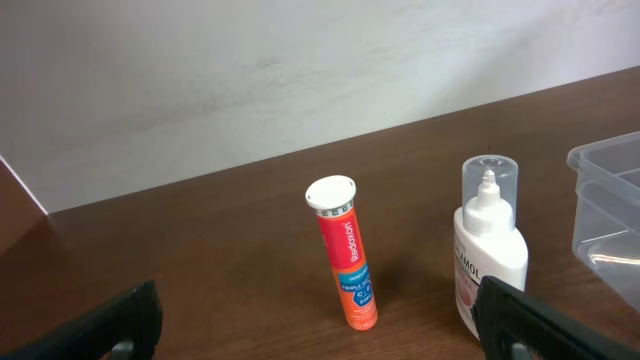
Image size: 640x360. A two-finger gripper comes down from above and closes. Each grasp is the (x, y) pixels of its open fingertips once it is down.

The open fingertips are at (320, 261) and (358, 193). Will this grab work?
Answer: Yes

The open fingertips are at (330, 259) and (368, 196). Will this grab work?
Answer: Yes

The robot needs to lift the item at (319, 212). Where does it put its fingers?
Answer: [[300, 233], [376, 213]]

